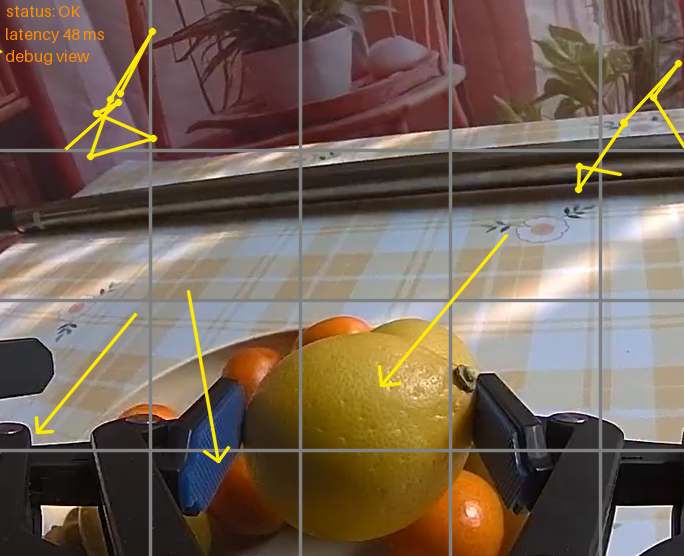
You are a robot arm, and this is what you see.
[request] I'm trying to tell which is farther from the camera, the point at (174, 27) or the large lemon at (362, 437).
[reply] The point at (174, 27).
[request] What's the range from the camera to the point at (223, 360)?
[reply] 29.4 cm.
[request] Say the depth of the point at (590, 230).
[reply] 34.6 cm.
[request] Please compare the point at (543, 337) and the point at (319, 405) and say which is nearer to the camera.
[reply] The point at (319, 405).
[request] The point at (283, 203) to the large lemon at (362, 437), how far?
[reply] 35.9 cm.
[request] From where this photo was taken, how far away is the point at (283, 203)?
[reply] 46.9 cm.
